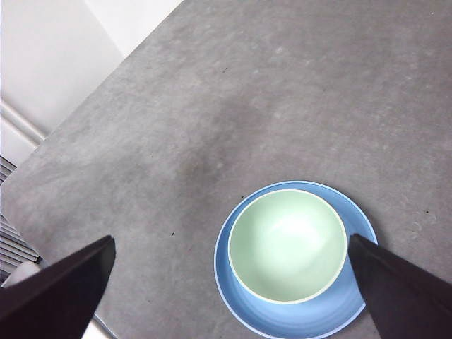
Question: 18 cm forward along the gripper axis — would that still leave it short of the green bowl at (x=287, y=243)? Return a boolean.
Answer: true

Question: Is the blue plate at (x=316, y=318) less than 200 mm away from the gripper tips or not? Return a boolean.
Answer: false

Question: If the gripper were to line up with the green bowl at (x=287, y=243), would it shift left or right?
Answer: right

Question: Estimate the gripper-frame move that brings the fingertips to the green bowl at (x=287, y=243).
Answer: right: 7.3 cm; down: 17.1 cm; forward: 25.1 cm

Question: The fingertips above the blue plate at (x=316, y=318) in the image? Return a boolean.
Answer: true

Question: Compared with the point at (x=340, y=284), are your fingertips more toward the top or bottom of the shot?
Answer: top

